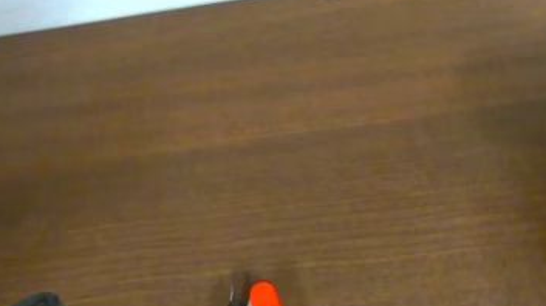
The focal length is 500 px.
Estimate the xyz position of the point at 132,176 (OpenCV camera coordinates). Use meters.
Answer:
(-0.105, 0.018, 0.389)

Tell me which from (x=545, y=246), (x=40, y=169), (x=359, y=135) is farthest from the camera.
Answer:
(x=40, y=169)

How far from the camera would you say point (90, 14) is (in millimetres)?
470

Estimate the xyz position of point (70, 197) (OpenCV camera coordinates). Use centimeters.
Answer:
(-15.0, 3.3, 39.0)

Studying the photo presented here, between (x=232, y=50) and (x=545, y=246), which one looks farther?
(x=232, y=50)

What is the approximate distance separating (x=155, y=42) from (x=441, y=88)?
0.817 feet

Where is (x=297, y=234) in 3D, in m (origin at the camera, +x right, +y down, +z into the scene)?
(0.018, 0.055, 0.344)

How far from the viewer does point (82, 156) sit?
0.405 meters

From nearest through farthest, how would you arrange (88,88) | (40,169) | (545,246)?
(545,246), (40,169), (88,88)

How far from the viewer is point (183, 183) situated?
37.9 cm

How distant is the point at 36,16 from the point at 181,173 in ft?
0.724

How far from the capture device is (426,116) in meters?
0.370

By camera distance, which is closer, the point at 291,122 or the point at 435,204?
the point at 435,204

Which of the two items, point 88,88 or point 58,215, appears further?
point 88,88

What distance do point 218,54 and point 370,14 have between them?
0.442 feet

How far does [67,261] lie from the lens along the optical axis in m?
0.365

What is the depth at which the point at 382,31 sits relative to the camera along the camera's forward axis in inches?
16.30

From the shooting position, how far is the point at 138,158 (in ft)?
1.297

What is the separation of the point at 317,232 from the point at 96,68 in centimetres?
24.6

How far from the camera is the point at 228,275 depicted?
340 millimetres

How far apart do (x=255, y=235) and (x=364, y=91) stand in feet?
0.458

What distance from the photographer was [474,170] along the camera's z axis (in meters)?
0.343

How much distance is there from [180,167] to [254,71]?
100 millimetres
